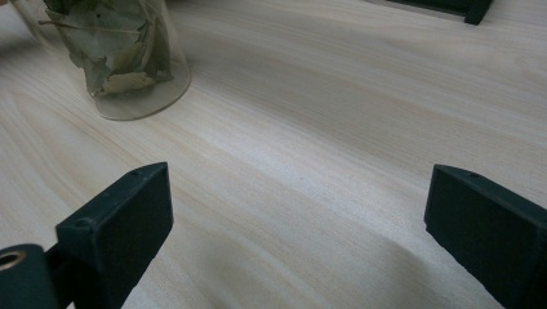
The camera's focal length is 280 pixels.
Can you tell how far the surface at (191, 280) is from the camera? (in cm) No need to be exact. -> roughly 10cm
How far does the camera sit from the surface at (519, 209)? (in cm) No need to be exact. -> roughly 6cm
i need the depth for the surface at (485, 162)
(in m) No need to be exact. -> roughly 0.13m
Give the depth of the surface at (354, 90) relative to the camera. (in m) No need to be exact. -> roughly 0.16m
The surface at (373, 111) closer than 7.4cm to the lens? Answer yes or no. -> no
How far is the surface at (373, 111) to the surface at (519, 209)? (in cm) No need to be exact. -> roughly 10cm
